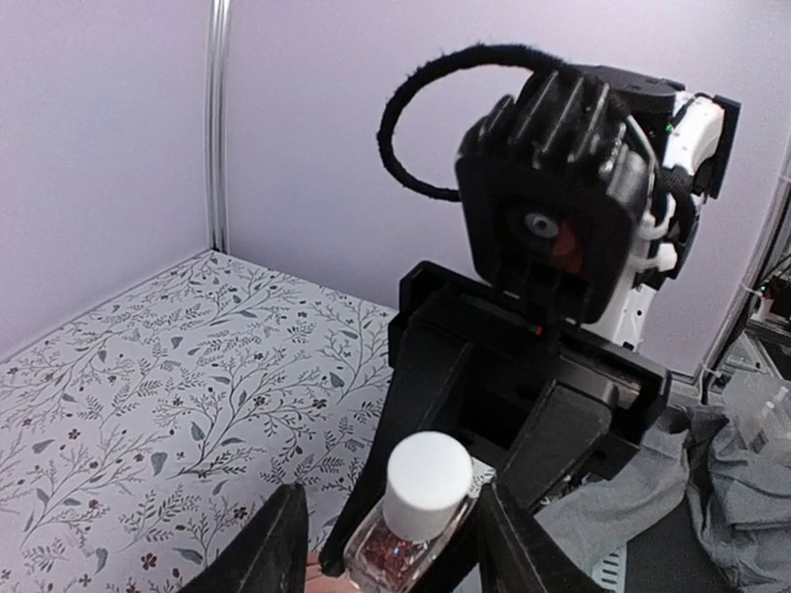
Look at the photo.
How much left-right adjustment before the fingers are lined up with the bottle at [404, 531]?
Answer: 0.1 inches to the right.
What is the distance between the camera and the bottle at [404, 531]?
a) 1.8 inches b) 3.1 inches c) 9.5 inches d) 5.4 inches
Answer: b)
